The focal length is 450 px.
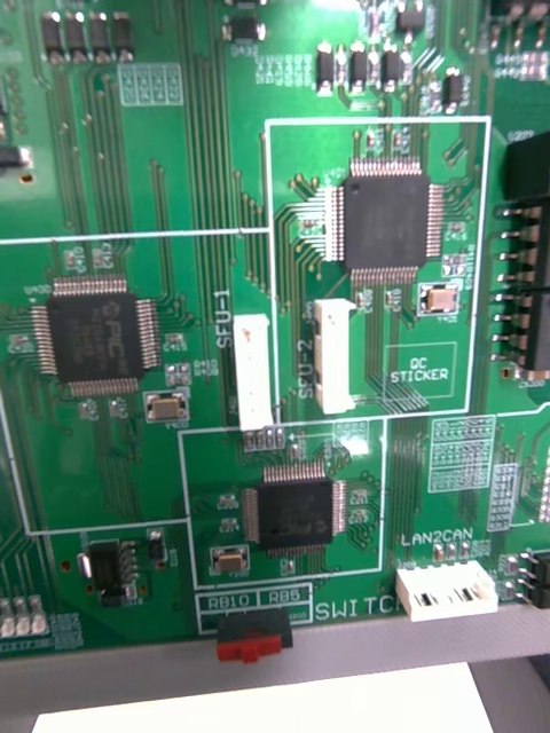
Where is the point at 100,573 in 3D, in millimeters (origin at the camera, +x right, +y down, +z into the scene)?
(-23, 28, 60)

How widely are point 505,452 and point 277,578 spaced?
3.7cm

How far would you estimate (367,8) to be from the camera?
0.05 m

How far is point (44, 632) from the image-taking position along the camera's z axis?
0.06 metres

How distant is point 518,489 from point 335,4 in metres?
0.07

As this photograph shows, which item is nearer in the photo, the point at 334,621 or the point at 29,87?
the point at 29,87

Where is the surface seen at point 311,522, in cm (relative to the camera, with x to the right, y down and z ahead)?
(0.6, 2.1, 6.1)

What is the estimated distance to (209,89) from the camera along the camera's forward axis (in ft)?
0.15

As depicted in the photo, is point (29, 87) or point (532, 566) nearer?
point (29, 87)

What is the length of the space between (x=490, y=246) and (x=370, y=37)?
0.03 m

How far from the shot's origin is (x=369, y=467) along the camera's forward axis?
6.1 centimetres

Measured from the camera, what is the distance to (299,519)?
0.199 feet

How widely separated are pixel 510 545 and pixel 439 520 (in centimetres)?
1.3

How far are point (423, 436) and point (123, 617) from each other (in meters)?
0.05

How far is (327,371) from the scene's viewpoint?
0.171 ft

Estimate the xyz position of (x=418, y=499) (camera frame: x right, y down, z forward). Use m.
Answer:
(0.021, 0.019, 0.063)

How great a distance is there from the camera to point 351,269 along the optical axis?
5.3 cm

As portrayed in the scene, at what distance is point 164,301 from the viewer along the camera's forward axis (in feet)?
0.17

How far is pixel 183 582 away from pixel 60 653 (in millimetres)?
21

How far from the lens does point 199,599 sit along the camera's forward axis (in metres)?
0.06
